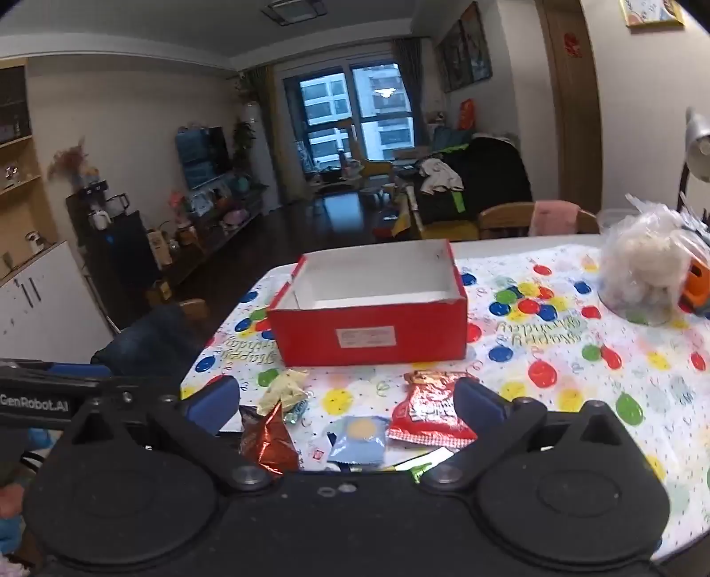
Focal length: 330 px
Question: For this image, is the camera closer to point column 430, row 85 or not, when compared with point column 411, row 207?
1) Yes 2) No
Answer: 2

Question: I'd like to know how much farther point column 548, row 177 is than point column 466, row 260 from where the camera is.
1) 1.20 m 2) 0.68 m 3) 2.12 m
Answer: 1

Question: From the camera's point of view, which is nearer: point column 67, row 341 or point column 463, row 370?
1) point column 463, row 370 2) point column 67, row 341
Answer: 1

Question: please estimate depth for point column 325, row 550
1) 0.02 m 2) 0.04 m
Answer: 2

